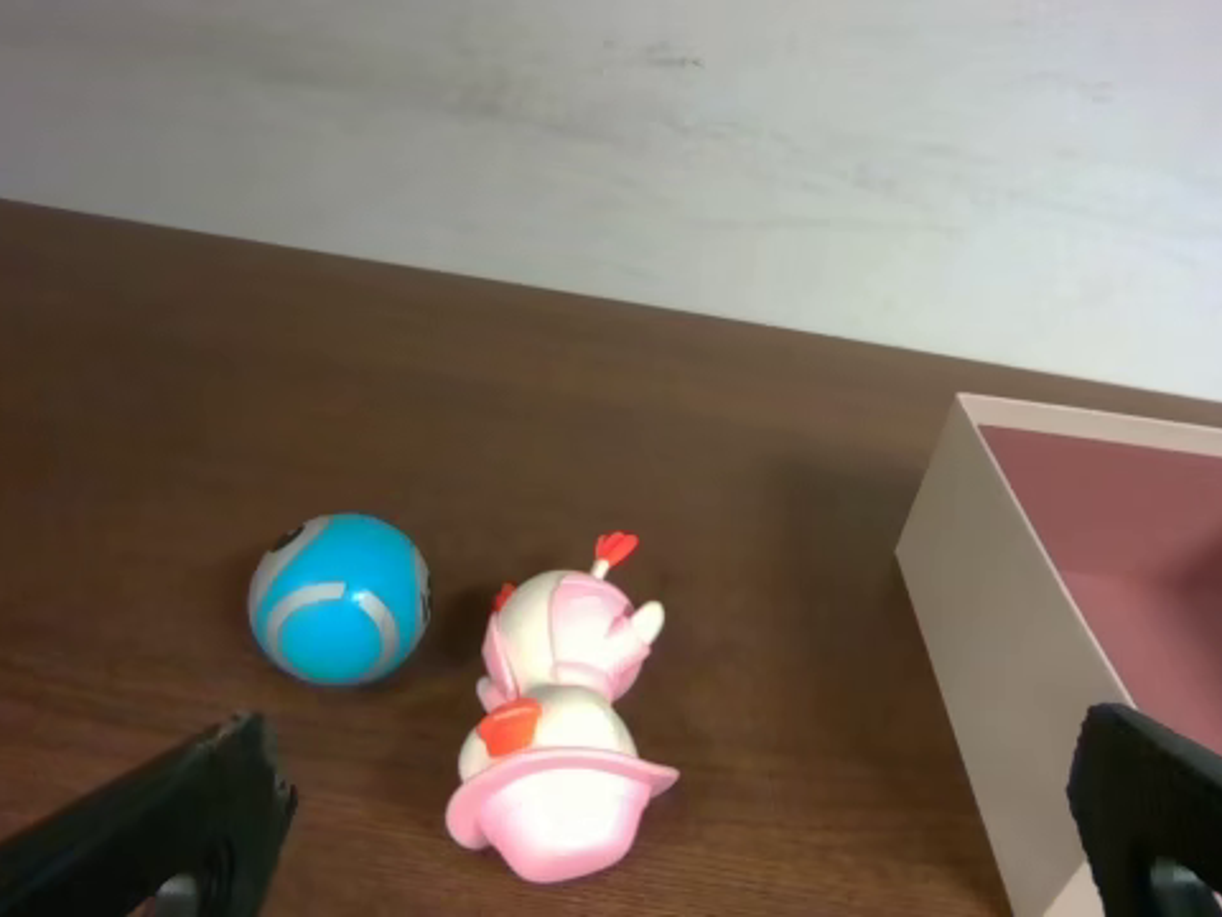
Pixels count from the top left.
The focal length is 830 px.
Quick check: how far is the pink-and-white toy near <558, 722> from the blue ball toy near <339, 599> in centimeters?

8.4

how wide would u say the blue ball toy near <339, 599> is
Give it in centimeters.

5.6

